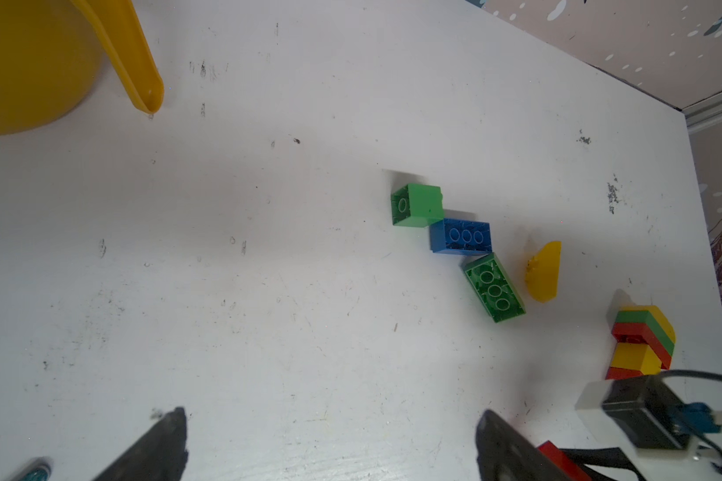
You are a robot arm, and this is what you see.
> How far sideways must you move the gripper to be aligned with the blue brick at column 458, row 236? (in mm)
133 mm right
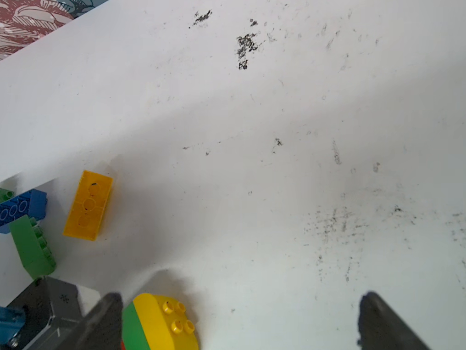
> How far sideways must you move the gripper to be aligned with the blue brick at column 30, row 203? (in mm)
255 mm left
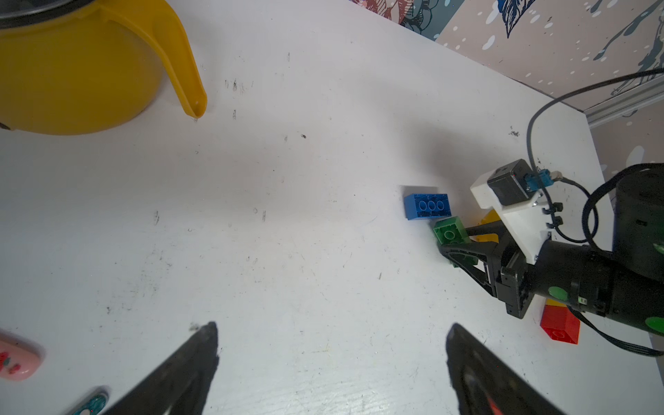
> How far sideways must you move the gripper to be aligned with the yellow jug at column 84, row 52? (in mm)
156 mm left
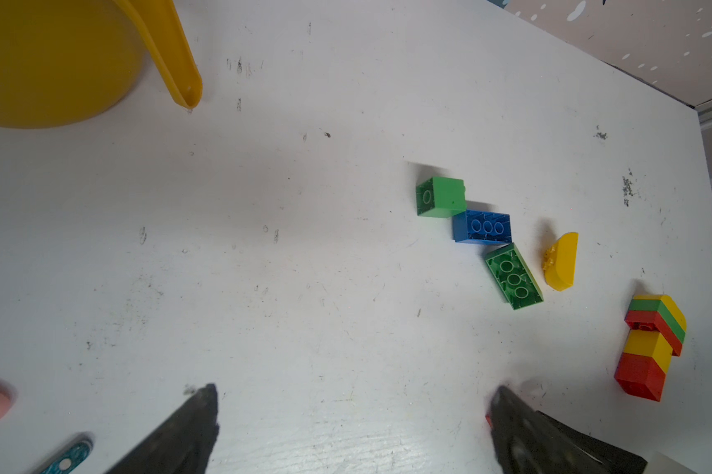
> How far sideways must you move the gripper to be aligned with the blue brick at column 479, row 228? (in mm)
138 mm right
